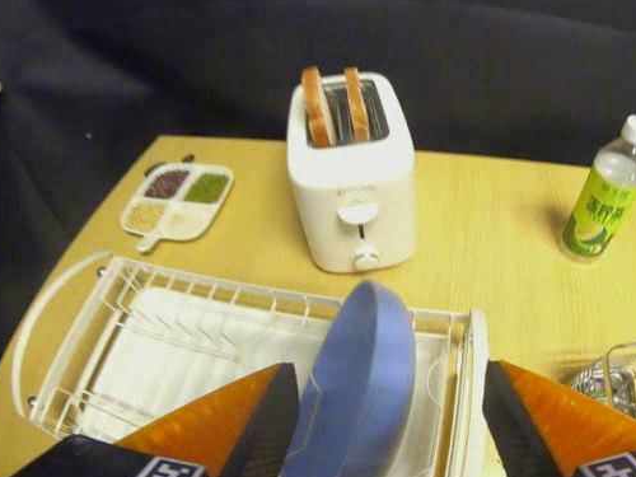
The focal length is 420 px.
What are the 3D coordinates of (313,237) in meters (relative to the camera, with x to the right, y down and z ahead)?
(-0.005, -0.001, 0.427)

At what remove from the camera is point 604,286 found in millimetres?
388

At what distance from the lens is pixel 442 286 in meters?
0.44

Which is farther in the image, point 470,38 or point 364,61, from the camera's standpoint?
point 364,61

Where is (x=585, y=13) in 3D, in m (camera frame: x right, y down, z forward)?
(0.363, -0.366, 0.414)

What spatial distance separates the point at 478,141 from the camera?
0.64 meters

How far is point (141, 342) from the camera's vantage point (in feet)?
1.38

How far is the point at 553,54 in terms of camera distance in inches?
18.99

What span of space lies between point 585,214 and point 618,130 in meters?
0.34

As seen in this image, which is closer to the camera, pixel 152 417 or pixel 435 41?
pixel 152 417

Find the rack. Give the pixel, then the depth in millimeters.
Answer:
[108,344], 424 millimeters

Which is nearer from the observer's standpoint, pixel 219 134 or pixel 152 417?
pixel 152 417

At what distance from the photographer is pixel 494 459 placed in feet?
0.95

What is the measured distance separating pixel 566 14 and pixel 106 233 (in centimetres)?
75.4

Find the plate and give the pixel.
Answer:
(352, 401)

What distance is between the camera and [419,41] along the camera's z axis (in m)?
0.52

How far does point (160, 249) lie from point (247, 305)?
0.552 feet

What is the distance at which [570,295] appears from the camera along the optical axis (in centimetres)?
39.3

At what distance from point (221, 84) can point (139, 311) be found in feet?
1.48
